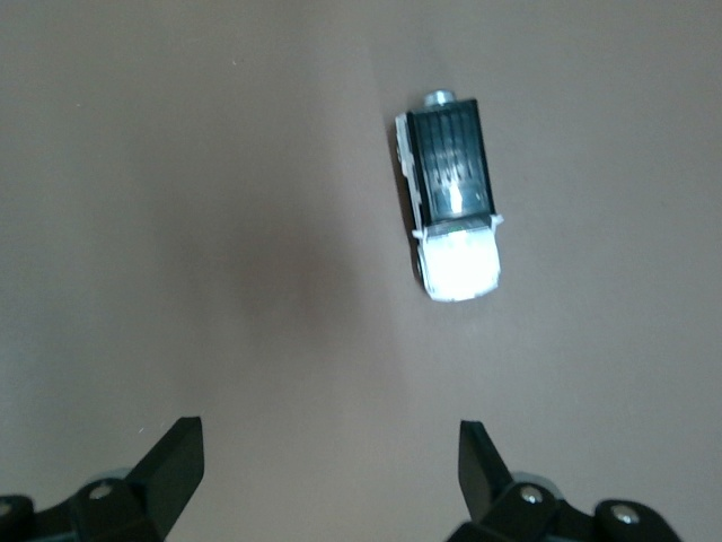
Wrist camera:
**Checking: how far is the jeep from my camera right now? [centimeters]
If it isn't there, say "null".**
26.6 centimetres

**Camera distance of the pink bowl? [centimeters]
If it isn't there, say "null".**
null

**How far back from the lens is pixel (642, 217)? [centimeters]**
30.7 centimetres

